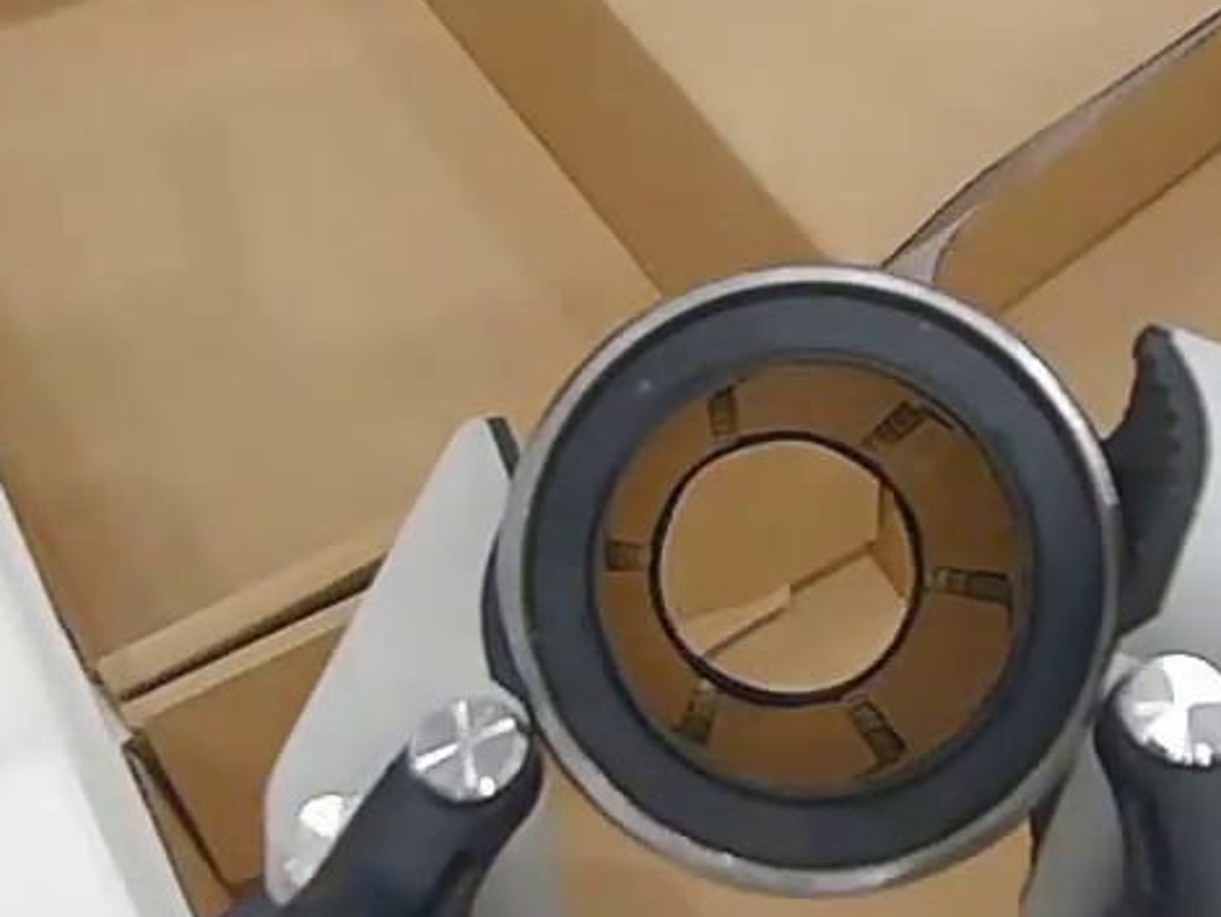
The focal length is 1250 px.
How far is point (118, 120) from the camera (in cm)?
40.5
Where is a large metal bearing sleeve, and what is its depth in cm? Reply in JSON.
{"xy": [863, 783], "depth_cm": 10.1}
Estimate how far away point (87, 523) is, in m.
0.339
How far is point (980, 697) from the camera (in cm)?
10.0
